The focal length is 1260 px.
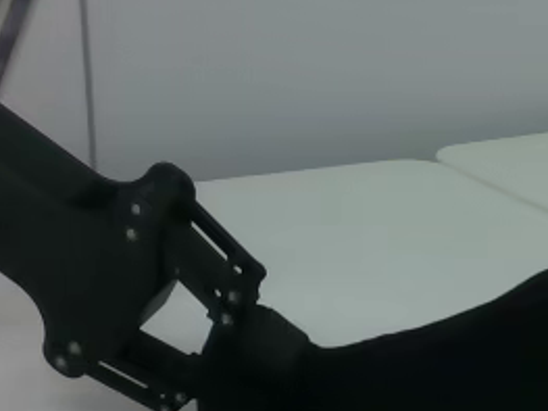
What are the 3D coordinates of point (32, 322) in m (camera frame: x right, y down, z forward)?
(-0.104, 0.051, 0.566)

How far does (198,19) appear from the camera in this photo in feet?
2.566

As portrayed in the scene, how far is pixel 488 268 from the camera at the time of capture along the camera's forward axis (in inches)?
24.37

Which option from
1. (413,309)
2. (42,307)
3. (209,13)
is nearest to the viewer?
(42,307)

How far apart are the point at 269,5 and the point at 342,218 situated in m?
0.168

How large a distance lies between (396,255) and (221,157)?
20.8cm

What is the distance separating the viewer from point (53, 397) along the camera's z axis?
1.620ft

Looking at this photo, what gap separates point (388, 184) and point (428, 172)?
3.9 cm

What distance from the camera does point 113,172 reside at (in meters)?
0.794

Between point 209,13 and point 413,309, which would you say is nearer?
point 413,309

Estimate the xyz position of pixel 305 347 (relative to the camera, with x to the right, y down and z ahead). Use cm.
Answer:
(1.2, 5.4, 47.8)

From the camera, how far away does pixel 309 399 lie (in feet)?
1.558

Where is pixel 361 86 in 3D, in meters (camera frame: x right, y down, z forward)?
(0.058, -0.079, 0.831)

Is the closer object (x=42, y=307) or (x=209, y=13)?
(x=42, y=307)

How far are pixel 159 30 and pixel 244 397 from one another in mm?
367

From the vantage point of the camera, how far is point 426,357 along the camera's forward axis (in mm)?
509

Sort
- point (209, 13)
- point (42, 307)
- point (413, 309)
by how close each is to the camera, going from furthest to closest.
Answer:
1. point (209, 13)
2. point (413, 309)
3. point (42, 307)

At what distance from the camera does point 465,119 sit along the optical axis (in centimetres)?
86.8

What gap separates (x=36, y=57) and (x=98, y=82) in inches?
1.53

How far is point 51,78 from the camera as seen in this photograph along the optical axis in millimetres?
765

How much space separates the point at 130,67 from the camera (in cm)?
77.7

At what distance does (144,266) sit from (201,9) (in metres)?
0.380
